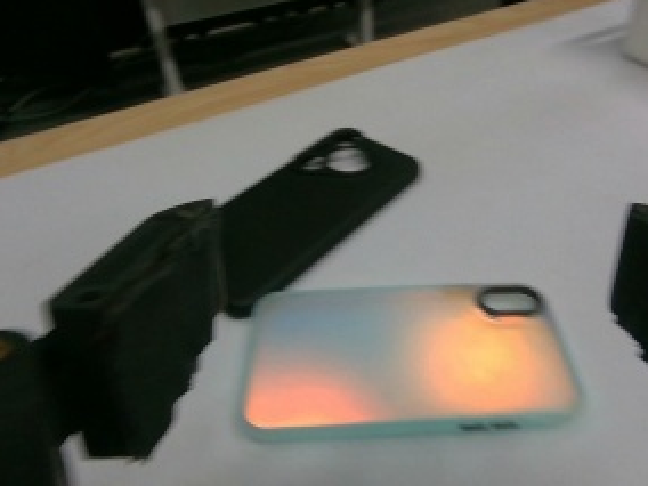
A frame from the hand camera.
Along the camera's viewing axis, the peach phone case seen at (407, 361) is 9 inches out.
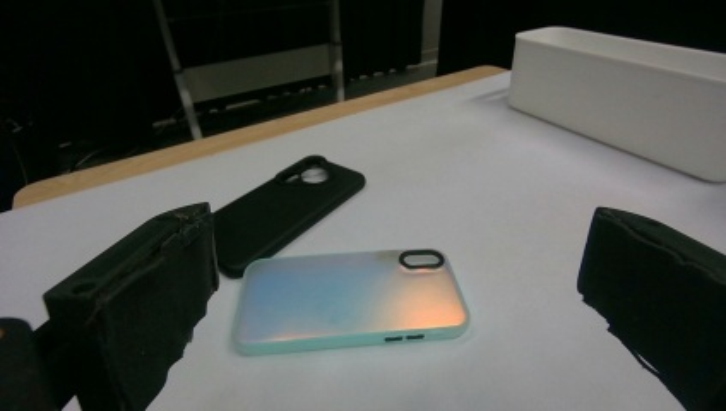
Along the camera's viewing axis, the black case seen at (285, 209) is 13 inches out.
